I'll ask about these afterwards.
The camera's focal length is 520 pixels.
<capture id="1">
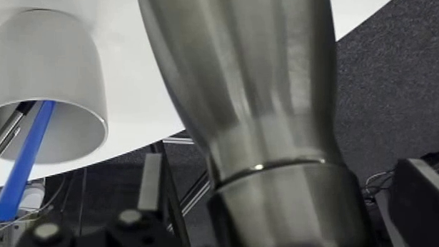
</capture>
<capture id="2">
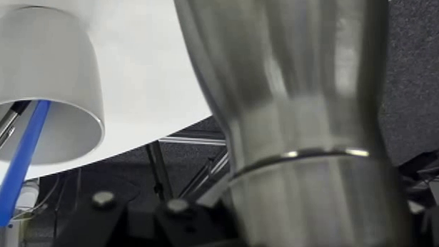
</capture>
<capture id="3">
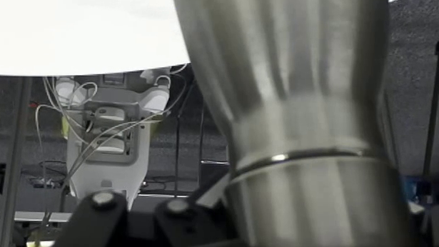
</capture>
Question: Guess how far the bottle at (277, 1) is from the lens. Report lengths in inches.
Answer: about 4.9 in

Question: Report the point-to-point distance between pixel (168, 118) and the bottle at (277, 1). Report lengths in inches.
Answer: about 134.1 in

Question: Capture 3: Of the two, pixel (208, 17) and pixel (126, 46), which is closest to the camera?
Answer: pixel (208, 17)

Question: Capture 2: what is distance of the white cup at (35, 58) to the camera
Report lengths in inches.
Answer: about 13.7 in

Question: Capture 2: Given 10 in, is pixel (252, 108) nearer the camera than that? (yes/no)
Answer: yes

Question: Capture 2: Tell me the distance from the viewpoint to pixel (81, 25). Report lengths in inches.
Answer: about 16.4 in

